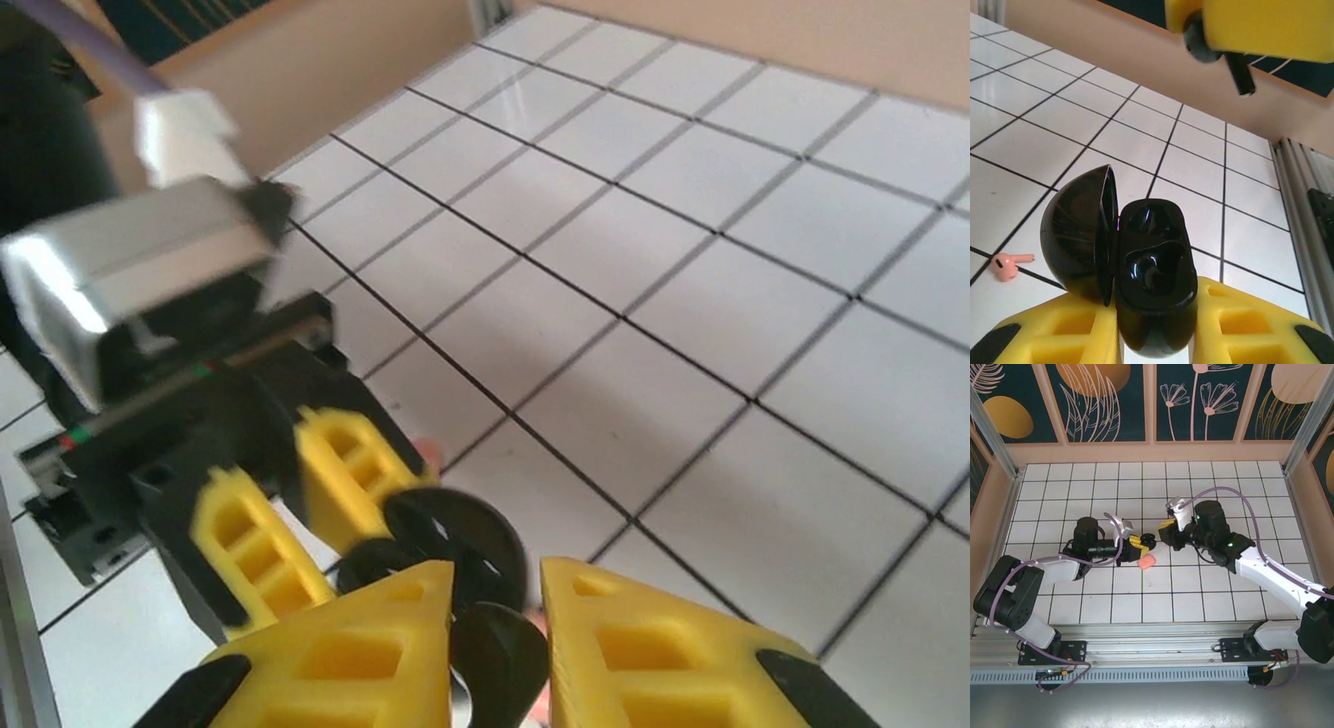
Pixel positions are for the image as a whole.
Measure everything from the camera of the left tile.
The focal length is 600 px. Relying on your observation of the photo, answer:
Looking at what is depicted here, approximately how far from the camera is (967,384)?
31.8cm

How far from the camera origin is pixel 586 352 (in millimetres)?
389

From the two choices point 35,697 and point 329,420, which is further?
point 35,697

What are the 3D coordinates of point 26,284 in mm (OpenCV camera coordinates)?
(-87, -16, 113)

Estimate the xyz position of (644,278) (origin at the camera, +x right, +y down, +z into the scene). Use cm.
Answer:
(11.1, -6.4, 41.4)

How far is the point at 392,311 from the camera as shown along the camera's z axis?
1.491ft

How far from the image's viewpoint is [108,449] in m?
0.150

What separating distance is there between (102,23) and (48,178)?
1.581ft

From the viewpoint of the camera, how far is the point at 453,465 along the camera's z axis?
0.362 m

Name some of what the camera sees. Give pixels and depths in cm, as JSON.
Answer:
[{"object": "black earbud", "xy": [504, 664], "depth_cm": 9.1}]

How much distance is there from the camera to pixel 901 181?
1.351 ft

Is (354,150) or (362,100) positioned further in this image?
(362,100)

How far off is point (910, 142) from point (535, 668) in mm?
500

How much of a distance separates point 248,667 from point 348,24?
2.419 feet

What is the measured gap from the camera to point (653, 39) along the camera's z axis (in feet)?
1.955

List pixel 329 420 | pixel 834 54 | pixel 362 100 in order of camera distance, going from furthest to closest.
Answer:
pixel 362 100, pixel 834 54, pixel 329 420

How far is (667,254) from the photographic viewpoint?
0.422 m

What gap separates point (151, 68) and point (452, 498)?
0.605 metres
